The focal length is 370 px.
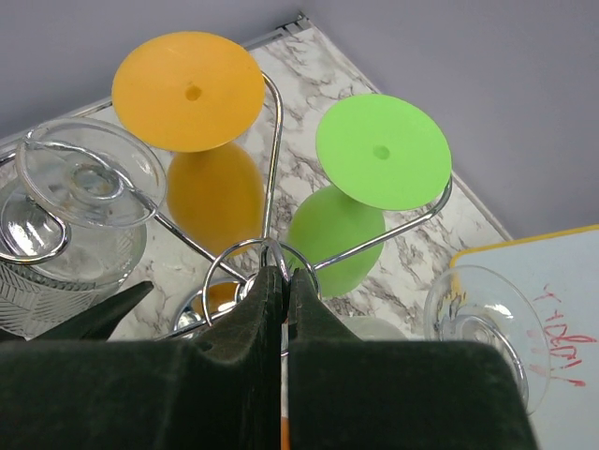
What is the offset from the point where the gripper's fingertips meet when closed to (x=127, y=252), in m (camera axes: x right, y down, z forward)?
(-0.081, -0.007, 0.031)

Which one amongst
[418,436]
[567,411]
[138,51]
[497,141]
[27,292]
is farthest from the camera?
[497,141]

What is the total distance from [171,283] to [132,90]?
13.19 inches

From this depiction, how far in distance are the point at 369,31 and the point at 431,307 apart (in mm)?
477

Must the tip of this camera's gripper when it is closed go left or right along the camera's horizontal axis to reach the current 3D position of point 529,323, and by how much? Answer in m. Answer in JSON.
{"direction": "right", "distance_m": 0.295}

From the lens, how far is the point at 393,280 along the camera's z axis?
54.5cm

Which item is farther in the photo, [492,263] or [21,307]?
[492,263]

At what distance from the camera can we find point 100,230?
166mm

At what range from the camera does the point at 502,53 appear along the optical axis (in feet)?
1.596

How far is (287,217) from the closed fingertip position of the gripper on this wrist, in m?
0.397

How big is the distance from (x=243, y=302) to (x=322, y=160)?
0.349ft

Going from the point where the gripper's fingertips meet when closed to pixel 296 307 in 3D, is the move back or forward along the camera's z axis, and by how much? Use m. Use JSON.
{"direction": "back", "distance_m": 0.052}

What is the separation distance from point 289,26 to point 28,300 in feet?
2.302

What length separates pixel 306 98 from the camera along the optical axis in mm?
636

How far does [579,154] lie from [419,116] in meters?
0.397

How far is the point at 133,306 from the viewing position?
0.208 metres

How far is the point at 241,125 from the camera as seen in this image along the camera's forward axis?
18.4 centimetres

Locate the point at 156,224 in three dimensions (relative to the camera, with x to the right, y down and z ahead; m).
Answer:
(-0.198, -0.004, 0.498)

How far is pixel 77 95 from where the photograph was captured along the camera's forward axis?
1.822 feet

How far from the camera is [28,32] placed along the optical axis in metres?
0.445

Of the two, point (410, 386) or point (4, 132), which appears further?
point (4, 132)

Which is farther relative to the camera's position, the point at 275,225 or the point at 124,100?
the point at 275,225

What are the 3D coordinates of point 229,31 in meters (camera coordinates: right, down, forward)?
(-0.132, -0.355, 0.660)

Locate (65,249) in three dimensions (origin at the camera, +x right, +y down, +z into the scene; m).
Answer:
(-0.103, 0.010, 0.159)

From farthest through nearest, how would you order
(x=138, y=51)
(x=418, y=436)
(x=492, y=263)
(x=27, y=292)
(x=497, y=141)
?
1. (x=497, y=141)
2. (x=492, y=263)
3. (x=138, y=51)
4. (x=27, y=292)
5. (x=418, y=436)

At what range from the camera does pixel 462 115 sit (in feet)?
1.915

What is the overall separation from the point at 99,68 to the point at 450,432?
66.0 centimetres
